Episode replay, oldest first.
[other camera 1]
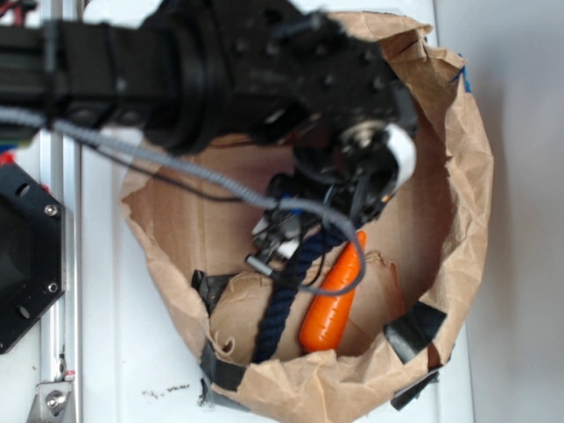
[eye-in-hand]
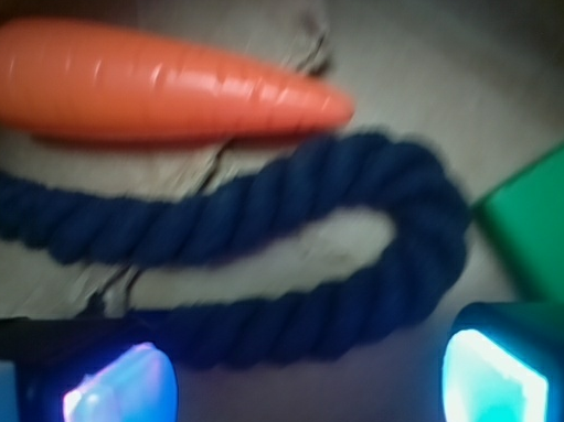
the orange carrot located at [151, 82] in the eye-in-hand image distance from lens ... 8.0cm
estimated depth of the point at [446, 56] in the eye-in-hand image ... 9.6cm
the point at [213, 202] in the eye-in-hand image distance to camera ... 8.2cm
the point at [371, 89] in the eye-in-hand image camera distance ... 9.7cm
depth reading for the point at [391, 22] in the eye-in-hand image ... 9.7cm
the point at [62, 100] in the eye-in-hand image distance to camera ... 8.4cm
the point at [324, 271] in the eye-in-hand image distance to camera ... 9.6cm
